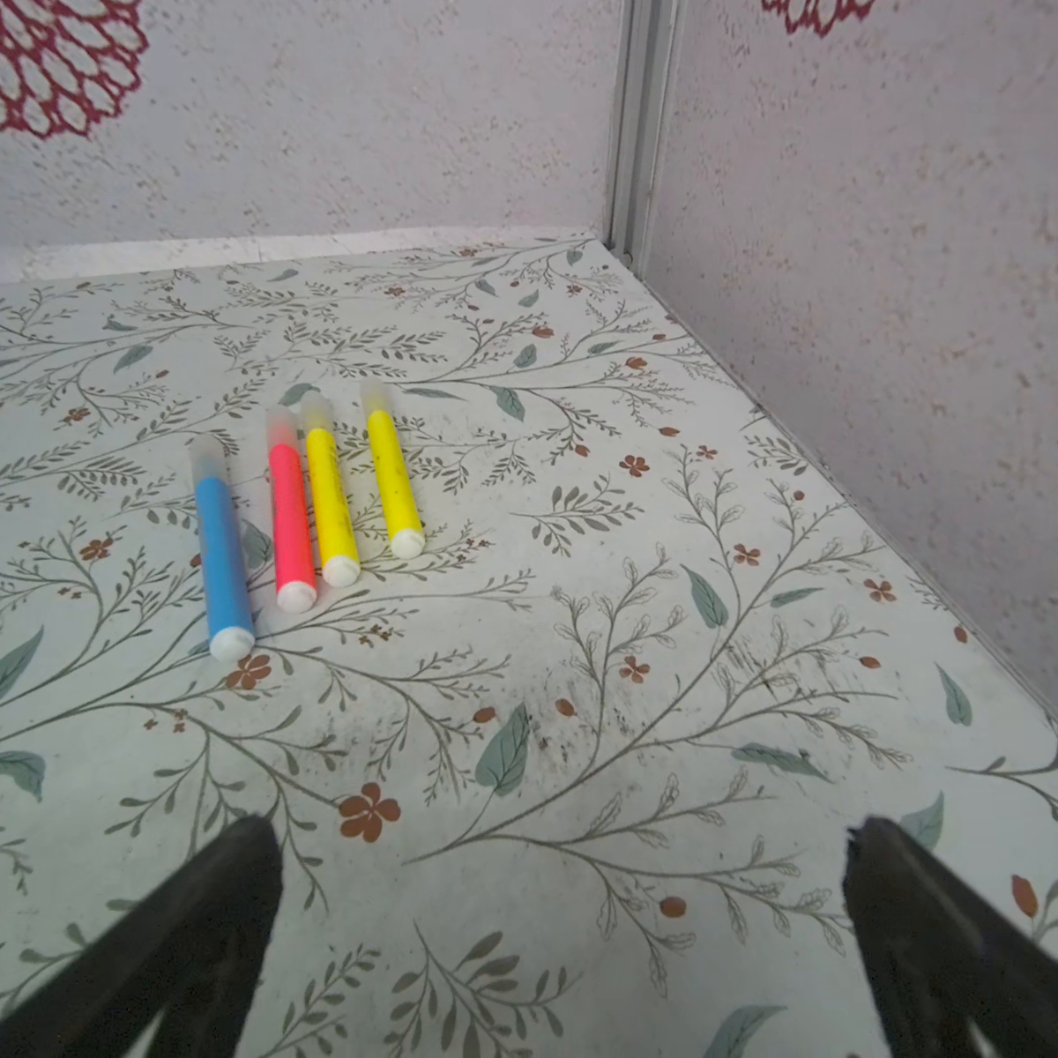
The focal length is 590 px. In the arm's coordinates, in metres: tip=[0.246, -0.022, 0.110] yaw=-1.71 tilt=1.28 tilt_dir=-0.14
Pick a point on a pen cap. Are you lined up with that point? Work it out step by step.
Pen cap: at (204, 450)
Going straight down, the gripper lands at: (551, 997)
Gap right in the image: about -0.183 m
Gap up in the image: about 0.213 m
Image right, in the arm's axes = (cos(yaw), sin(yaw)) = (cos(-1.71), sin(-1.71)) = (-0.139, -0.990)
Image up, in the arm's axes = (-sin(yaw), cos(yaw)) = (0.990, -0.139)
Move = gap right * image right + gap up * image up = -0.183 * (-0.139, -0.990) + 0.213 * (0.990, -0.139) = (0.236, 0.152) m
New position = tip + move = (0.246, -0.022) + (0.236, 0.152) = (0.482, 0.130) m
Distance to move = sqrt(0.236^2 + 0.152^2) = 0.281 m
Lined up (within 0.02 m)? 0.281 >= 0.02, so no
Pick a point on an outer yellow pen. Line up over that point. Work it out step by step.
Outer yellow pen: at (405, 526)
Going straight down, the gripper lands at: (551, 997)
Gap right in the image: about -0.069 m
Gap up in the image: about 0.160 m
Image right, in the arm's axes = (cos(yaw), sin(yaw)) = (cos(-1.71), sin(-1.71)) = (-0.139, -0.990)
Image up, in the arm's axes = (-sin(yaw), cos(yaw)) = (0.990, -0.139)
Move = gap right * image right + gap up * image up = -0.069 * (-0.139, -0.990) + 0.160 * (0.990, -0.139) = (0.168, 0.046) m
New position = tip + move = (0.246, -0.022) + (0.168, 0.046) = (0.414, 0.024) m
Distance to move = sqrt(0.168^2 + 0.046^2) = 0.174 m
Lined up already (within 0.02 m)? 0.174 >= 0.02, so no
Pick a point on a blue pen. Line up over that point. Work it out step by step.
Blue pen: at (222, 548)
Going straight down, the gripper lands at: (551, 997)
Gap right in the image: about -0.146 m
Gap up in the image: about 0.145 m
Image right, in the arm's axes = (cos(yaw), sin(yaw)) = (cos(-1.71), sin(-1.71)) = (-0.139, -0.990)
Image up, in the arm's axes = (-sin(yaw), cos(yaw)) = (0.990, -0.139)
Move = gap right * image right + gap up * image up = -0.146 * (-0.139, -0.990) + 0.145 * (0.990, -0.139) = (0.164, 0.124) m
New position = tip + move = (0.246, -0.022) + (0.164, 0.124) = (0.410, 0.102) m
Distance to move = sqrt(0.164^2 + 0.124^2) = 0.206 m
Lined up already (within 0.02 m)? 0.206 >= 0.02, so no
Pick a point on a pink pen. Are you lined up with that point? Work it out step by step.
Pink pen: at (293, 548)
Going straight down, the gripper lands at: (551, 997)
Gap right in the image: about -0.115 m
Gap up in the image: about 0.146 m
Image right, in the arm's axes = (cos(yaw), sin(yaw)) = (cos(-1.71), sin(-1.71)) = (-0.139, -0.990)
Image up, in the arm's axes = (-sin(yaw), cos(yaw)) = (0.990, -0.139)
Move = gap right * image right + gap up * image up = -0.115 * (-0.139, -0.990) + 0.146 * (0.990, -0.139) = (0.161, 0.094) m
New position = tip + move = (0.246, -0.022) + (0.161, 0.094) = (0.407, 0.072) m
Distance to move = sqrt(0.161^2 + 0.094^2) = 0.186 m
Lined up (within 0.02 m)? 0.186 >= 0.02, so no
